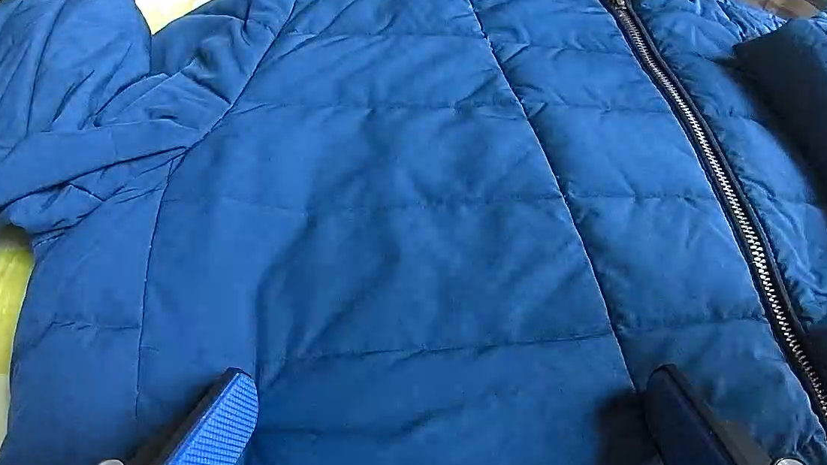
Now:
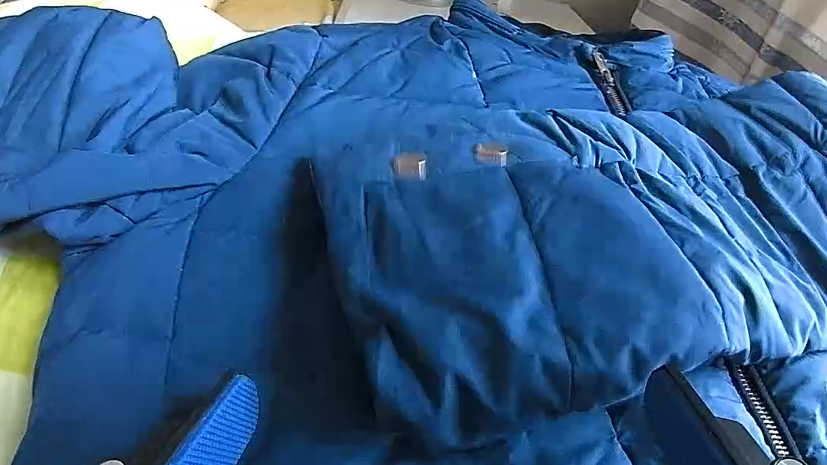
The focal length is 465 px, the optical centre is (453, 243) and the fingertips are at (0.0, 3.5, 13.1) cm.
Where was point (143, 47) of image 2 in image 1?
[108, 17]
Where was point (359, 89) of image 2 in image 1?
[342, 29]
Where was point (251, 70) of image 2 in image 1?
[226, 24]
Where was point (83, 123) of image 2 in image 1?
[48, 104]
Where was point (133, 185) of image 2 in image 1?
[98, 160]
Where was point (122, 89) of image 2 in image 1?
[86, 62]
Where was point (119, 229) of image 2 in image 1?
[85, 209]
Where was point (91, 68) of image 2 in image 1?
[55, 48]
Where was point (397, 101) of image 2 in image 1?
[384, 37]
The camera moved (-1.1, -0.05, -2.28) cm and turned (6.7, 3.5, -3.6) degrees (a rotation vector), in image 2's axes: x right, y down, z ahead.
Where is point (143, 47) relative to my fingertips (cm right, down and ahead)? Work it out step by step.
Match in image 1: (108, 17)
Lens distortion: too large to triangulate
Depth by eye: about 17.8 cm
Right of the camera: about -15.5 cm
Down from the camera: about -9.8 cm
Offset = (right, down, depth) - fingertips = (-15.5, -9.8, 17.8) - (0.0, 3.5, 13.1) = (-15.5, -13.3, 4.7) cm
Between the fingers? no
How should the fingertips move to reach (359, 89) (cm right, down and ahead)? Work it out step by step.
Match in image 1: (342, 29)
Lens distortion: too large to triangulate
Depth by eye: about 23.8 cm
Right of the camera: about -5.1 cm
Down from the camera: about -8.4 cm
Offset = (right, down, depth) - fingertips = (-5.1, -8.4, 23.8) - (0.0, 3.5, 13.1) = (-5.1, -11.9, 10.7) cm
Between the fingers? no
